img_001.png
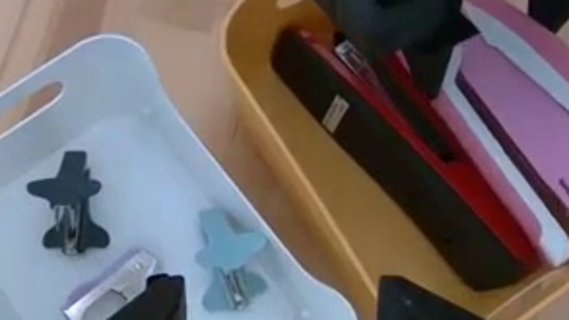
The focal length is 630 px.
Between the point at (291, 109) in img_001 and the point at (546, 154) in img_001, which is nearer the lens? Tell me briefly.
That would be the point at (546, 154) in img_001.
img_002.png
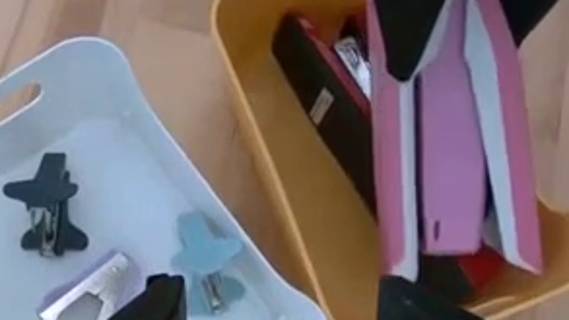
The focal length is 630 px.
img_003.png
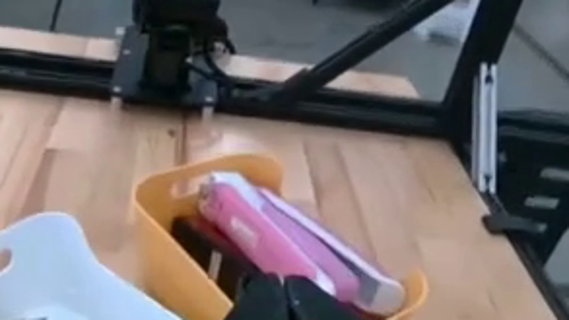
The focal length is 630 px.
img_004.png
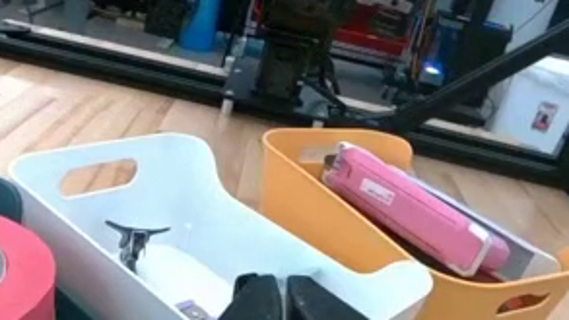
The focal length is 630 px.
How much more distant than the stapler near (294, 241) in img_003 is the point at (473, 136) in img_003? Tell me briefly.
The gap is 312 mm.
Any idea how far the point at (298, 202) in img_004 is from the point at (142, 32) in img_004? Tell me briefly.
Roughly 3128 mm in a straight line.
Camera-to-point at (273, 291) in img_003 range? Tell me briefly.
It's roughly 98 mm from the lens.
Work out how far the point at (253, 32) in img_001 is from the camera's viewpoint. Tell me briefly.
349 mm or so.
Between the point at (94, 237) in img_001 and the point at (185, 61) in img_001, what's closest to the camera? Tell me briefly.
The point at (94, 237) in img_001.
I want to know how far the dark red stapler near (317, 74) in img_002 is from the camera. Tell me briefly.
The depth is 366 mm.
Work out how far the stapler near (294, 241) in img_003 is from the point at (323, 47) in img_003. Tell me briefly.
Close to 3040 mm.
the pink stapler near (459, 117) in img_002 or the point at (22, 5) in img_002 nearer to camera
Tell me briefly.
The pink stapler near (459, 117) in img_002 is in front.
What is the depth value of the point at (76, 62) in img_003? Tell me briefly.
It's roughly 765 mm from the lens.
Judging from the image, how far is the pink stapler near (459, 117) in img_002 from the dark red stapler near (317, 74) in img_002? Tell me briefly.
approx 99 mm
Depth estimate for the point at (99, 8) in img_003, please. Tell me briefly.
That's 3238 mm.
